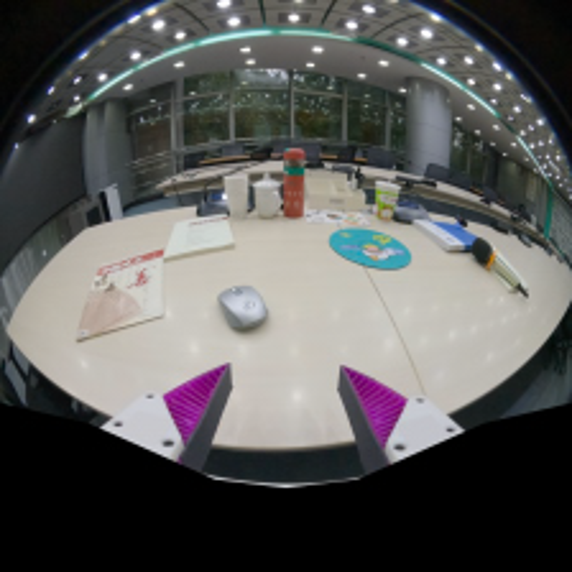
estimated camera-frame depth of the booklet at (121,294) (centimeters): 37.0
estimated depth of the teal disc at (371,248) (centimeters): 52.6
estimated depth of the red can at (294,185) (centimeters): 62.9
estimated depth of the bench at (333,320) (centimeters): 33.6
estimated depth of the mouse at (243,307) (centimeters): 31.8
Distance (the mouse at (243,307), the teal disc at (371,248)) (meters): 0.365
